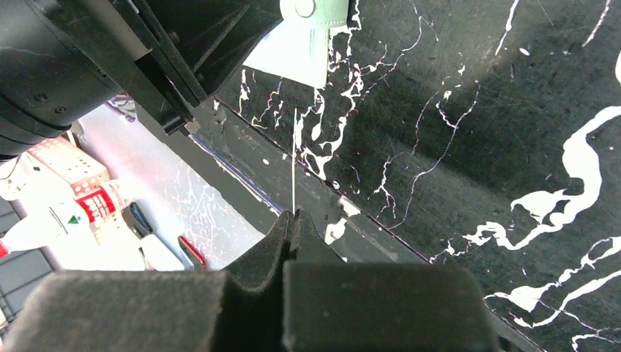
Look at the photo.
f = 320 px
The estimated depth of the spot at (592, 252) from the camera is 14.8 cm.
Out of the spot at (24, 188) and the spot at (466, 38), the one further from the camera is the spot at (24, 188).
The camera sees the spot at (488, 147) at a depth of 15.8 cm.
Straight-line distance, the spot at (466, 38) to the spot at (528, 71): 3.0 cm.
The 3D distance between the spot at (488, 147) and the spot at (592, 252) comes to 6.8 cm.
